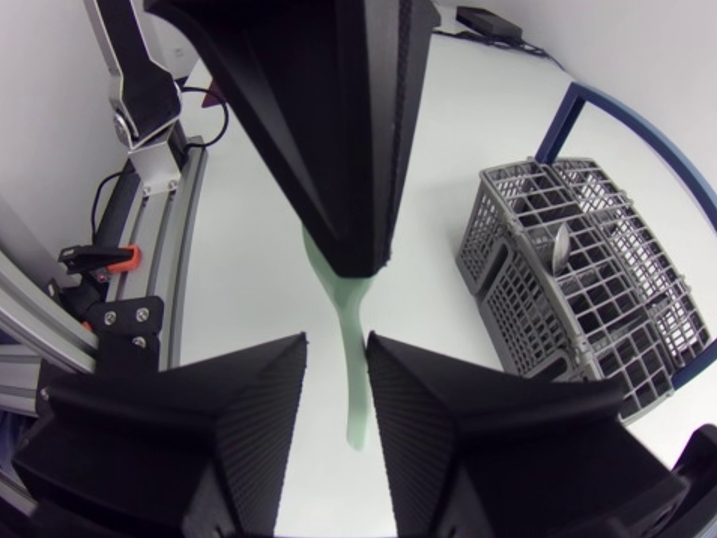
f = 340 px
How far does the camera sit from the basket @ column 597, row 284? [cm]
Approx. 19.3 centimetres.

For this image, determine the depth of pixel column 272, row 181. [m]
Approx. 0.426 metres.

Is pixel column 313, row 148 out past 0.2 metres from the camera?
No.

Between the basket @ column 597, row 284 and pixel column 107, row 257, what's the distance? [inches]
Approx. 17.2 inches.

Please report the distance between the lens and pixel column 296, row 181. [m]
Approx. 0.075 metres.

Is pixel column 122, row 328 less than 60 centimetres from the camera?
Yes.

